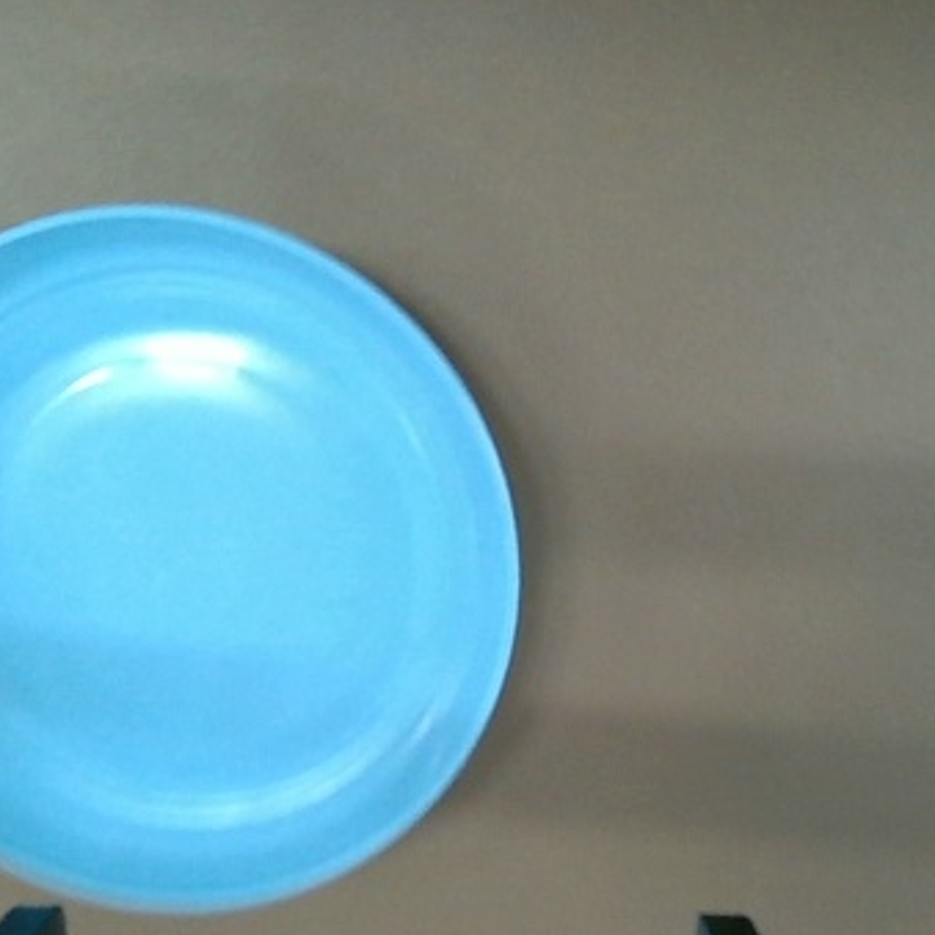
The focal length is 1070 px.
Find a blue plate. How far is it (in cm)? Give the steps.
Location: (158, 530)
Edges: (158, 208), (158, 908)
Span in the image = 908 - 208 = 700 px
Physical span ≈ 20.0 cm
Distance from the camera = focal length × physical span / span in the image = 1070 × 20.0 / 700 = 30.6 cm
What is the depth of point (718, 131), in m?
0.289
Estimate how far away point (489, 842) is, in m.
0.333
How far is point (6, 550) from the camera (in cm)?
31.1
